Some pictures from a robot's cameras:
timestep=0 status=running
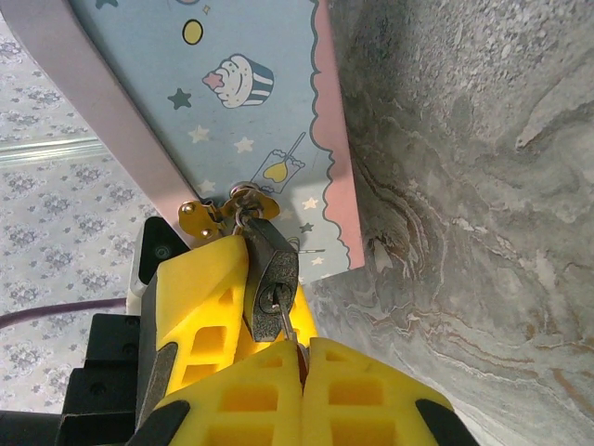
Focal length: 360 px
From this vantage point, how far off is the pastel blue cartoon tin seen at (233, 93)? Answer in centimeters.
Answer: 10.9 cm
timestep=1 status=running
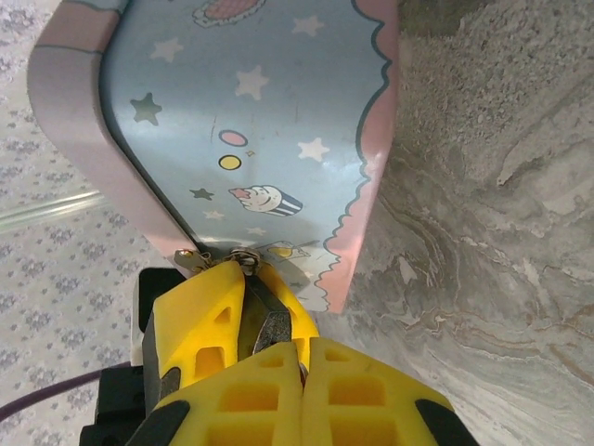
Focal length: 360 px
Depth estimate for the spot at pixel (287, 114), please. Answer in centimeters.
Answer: 7.0 cm
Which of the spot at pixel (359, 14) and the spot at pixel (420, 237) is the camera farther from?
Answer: the spot at pixel (420, 237)
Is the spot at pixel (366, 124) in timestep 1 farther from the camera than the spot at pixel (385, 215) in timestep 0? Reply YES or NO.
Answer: NO
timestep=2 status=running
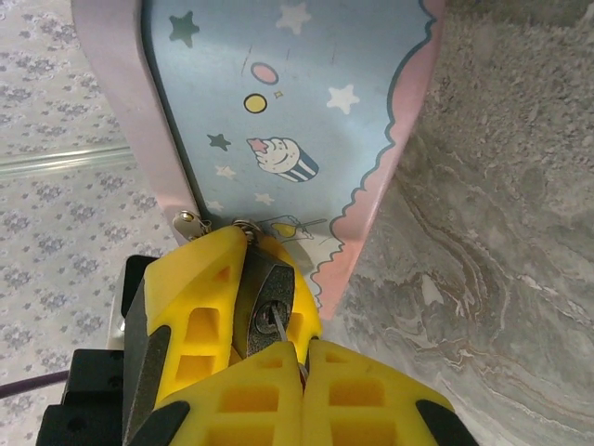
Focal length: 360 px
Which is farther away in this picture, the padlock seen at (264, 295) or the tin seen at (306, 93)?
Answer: the padlock
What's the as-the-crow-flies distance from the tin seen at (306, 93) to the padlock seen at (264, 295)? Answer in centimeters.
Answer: 5.9 cm
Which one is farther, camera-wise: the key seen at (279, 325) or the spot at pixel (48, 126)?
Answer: the spot at pixel (48, 126)
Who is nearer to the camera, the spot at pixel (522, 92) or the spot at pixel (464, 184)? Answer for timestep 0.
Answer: the spot at pixel (522, 92)
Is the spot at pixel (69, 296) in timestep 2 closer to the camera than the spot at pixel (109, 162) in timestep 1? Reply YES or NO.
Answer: NO
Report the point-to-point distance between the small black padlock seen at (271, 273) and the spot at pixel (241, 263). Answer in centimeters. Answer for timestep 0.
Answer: 1.3 cm
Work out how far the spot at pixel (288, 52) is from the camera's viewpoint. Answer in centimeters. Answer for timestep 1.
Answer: 6.9 cm
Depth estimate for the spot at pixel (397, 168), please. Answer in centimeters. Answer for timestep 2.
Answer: 21.8 cm
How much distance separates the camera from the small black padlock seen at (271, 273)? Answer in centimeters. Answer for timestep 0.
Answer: 11.2 cm
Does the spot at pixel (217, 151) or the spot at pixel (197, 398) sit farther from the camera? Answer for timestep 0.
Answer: the spot at pixel (217, 151)
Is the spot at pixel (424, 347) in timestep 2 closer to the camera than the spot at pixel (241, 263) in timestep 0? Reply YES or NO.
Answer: NO
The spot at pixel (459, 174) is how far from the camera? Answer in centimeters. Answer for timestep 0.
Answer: 11.9 cm
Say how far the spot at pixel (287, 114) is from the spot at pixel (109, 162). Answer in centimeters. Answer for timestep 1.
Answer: 4.3 cm
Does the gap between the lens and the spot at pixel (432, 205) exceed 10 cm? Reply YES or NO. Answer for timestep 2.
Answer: YES
